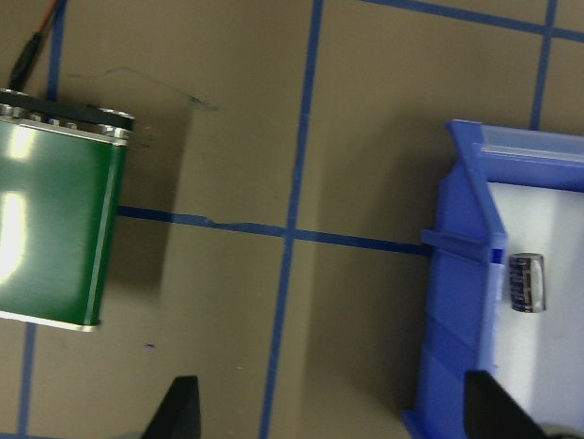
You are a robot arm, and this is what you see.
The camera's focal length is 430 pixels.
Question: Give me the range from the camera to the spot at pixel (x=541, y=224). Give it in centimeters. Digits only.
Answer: 44.0

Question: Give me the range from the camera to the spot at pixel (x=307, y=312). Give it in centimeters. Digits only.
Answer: 43.9

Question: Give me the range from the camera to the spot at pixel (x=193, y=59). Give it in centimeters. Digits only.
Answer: 41.3

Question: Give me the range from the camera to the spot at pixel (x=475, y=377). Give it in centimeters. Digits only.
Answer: 13.7

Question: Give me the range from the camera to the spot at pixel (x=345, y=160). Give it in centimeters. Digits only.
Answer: 42.9

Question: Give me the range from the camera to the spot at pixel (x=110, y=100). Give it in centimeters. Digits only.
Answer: 41.1

